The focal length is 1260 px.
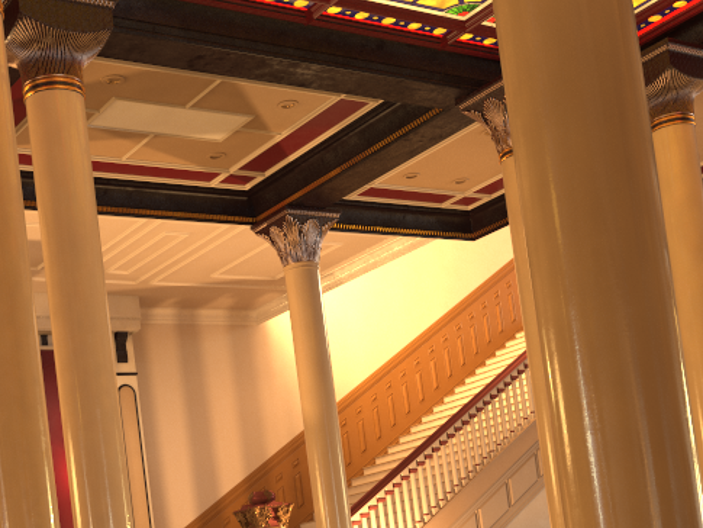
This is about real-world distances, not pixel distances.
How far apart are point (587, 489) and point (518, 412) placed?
12.8 meters

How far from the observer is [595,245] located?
3.11 meters

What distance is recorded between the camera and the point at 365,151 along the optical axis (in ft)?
38.0

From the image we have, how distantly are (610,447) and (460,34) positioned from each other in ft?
23.9

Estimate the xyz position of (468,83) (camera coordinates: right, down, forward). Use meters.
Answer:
(0.91, -1.38, 10.39)

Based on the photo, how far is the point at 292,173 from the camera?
1241 cm

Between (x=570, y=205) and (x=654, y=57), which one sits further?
(x=654, y=57)

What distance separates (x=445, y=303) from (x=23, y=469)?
14888mm

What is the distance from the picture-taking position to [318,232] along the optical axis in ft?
42.0

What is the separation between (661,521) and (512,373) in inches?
510

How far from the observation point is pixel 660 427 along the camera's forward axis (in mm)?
3001

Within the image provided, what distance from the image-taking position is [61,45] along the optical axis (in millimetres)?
7953

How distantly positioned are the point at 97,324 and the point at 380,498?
7.11 metres

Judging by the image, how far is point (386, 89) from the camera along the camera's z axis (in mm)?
10140

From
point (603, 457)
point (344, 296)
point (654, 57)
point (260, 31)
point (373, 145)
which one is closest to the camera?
point (603, 457)

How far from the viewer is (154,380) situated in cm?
1718

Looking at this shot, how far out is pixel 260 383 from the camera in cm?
1817

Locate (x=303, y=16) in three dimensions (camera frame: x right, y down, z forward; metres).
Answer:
(-0.36, -1.69, 9.36)

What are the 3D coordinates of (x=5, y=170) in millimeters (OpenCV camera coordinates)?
(-1757, -453, 6599)

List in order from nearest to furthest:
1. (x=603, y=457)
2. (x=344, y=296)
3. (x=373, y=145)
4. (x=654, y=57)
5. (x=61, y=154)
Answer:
(x=603, y=457), (x=61, y=154), (x=654, y=57), (x=373, y=145), (x=344, y=296)

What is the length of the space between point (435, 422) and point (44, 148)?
39.7ft

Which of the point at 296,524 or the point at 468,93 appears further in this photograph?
the point at 296,524

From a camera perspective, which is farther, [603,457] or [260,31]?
[260,31]
